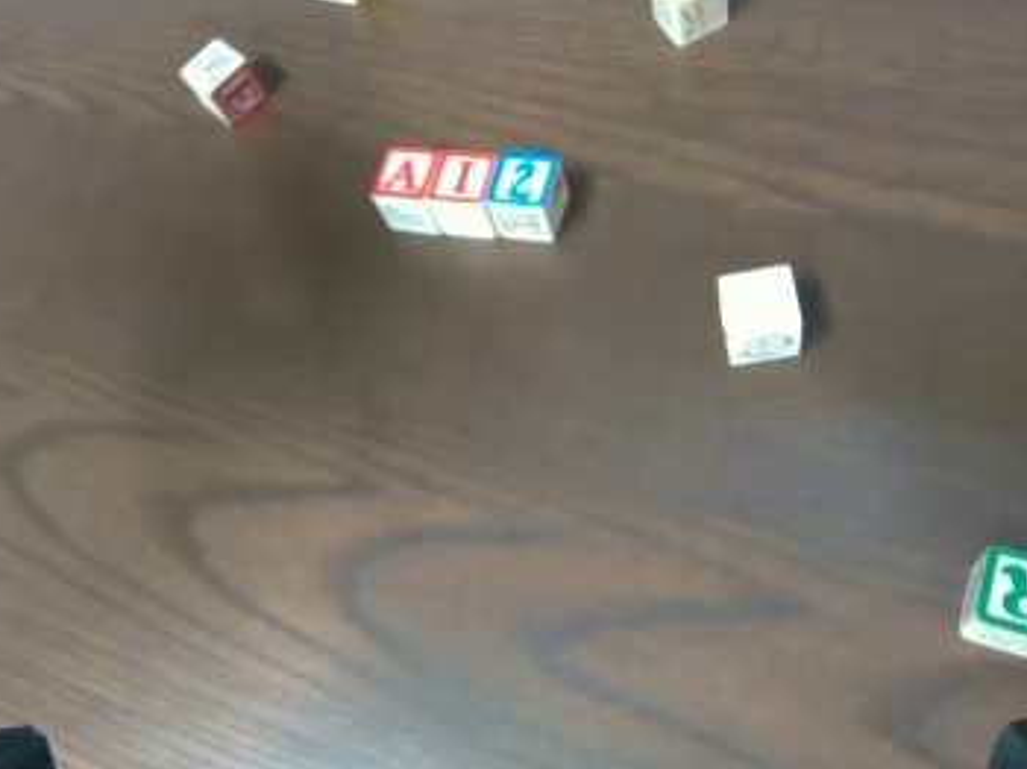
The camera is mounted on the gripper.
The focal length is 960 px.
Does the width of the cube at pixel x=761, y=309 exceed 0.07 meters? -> No
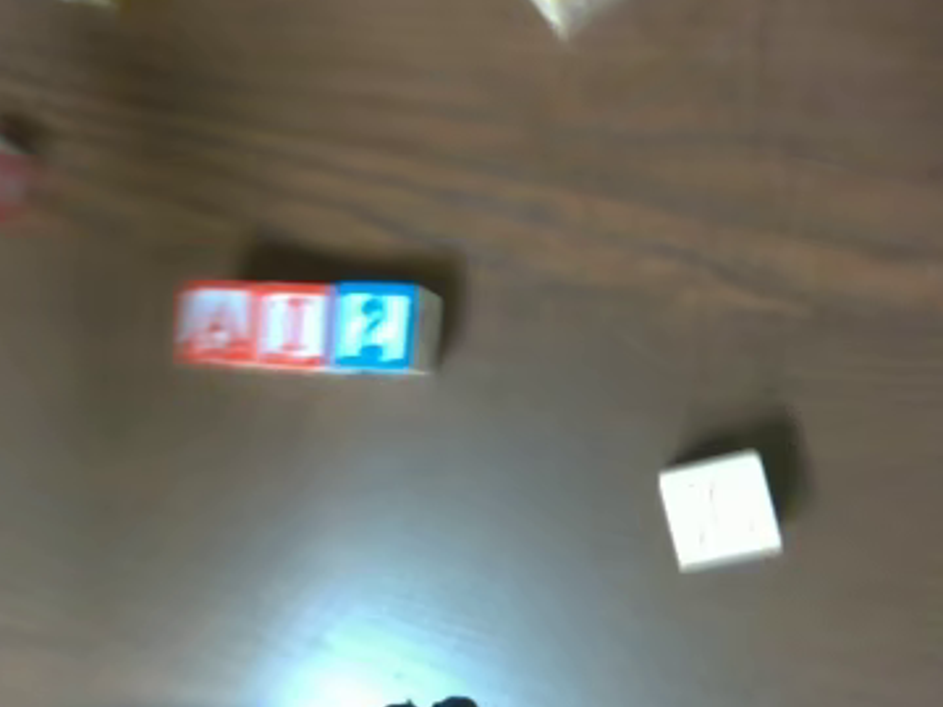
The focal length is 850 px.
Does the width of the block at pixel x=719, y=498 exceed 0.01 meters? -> Yes
